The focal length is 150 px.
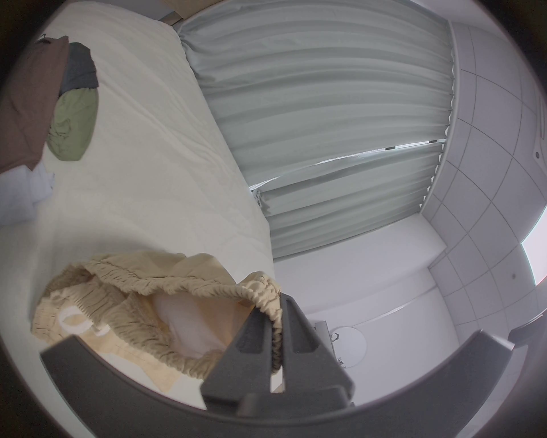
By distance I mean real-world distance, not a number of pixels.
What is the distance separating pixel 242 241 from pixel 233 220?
0.127 meters

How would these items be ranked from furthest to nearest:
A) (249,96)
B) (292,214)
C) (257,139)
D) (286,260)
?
(286,260)
(292,214)
(257,139)
(249,96)

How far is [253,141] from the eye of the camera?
107.5cm

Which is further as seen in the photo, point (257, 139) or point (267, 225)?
point (267, 225)

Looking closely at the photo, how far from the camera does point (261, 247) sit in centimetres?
113.9

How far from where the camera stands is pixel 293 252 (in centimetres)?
216.1

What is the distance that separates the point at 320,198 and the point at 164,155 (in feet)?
4.708

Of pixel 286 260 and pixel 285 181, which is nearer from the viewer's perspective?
pixel 285 181

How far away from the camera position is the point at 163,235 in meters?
0.304

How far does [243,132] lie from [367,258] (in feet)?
7.327

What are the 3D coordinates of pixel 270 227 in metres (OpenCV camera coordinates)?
(-0.037, 0.096, 1.813)

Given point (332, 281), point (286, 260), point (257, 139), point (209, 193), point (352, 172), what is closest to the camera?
point (209, 193)

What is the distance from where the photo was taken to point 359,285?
1.763 meters

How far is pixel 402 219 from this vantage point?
201.7cm

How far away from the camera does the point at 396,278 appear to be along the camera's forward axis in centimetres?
170.1

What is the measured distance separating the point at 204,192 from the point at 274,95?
851 mm

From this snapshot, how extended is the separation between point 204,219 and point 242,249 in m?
0.324

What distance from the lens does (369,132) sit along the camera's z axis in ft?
3.458

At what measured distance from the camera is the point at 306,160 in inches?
48.28

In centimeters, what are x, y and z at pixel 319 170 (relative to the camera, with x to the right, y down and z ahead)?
(42.8, -45.2, 129.6)

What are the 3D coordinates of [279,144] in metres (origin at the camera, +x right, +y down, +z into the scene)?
(0.049, -0.599, 1.110)

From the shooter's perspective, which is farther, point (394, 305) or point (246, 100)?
point (394, 305)

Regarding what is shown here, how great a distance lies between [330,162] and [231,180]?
912 millimetres
